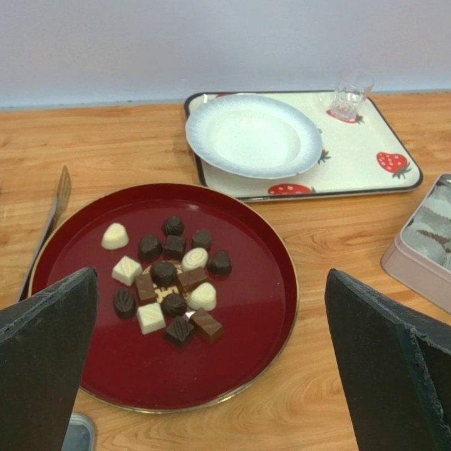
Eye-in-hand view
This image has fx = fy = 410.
Question: To grab the chocolate at pixel (173, 227), do I steer left or right? Return JSON.
Answer: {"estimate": "left"}

Question: Is the gripper going to be short of the chocolate at pixel (173, 227) even after moving 11 centimeters in the direction it points? Return JSON.
Answer: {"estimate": true}

Question: How far forward, along the gripper's axis, is the red plate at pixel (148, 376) from the tips of the jaws, in centimeters? Return JSON.
Answer: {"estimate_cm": 6.9}

Question: Would the gripper have to move left or right to meet the red plate? Return JSON.
Answer: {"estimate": "left"}

